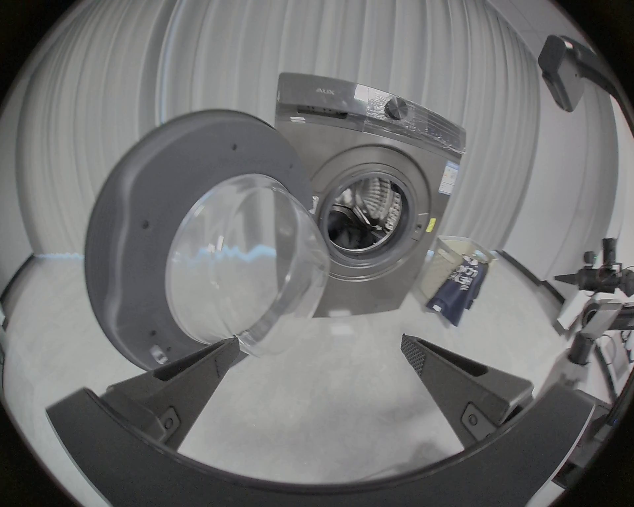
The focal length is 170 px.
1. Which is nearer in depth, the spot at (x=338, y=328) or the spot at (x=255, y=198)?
The spot at (x=255, y=198)
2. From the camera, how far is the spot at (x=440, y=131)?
36.2 cm
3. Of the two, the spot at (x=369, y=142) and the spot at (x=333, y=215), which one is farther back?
The spot at (x=333, y=215)
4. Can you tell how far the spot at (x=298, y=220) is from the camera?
29.3 cm
